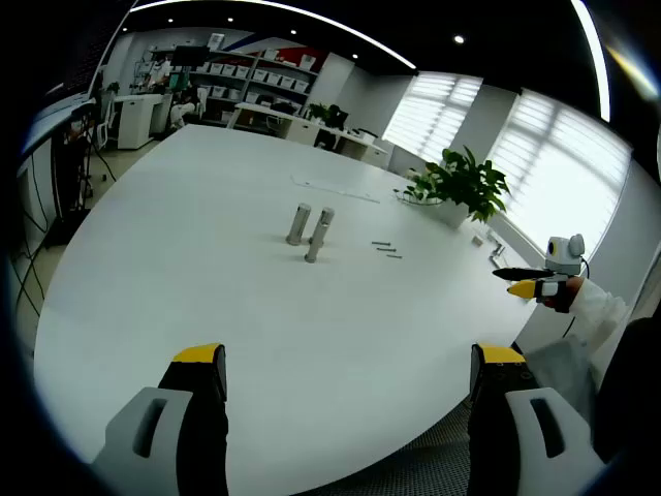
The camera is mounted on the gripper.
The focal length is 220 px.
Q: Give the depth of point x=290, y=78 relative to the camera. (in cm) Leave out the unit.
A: 347.7
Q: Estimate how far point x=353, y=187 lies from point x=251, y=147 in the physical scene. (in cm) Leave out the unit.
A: 39.9
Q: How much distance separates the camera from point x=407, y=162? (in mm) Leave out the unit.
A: 1694
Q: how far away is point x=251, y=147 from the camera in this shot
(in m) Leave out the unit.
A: 0.668
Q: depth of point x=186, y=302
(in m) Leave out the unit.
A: 0.180
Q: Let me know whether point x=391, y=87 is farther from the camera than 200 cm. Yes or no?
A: yes
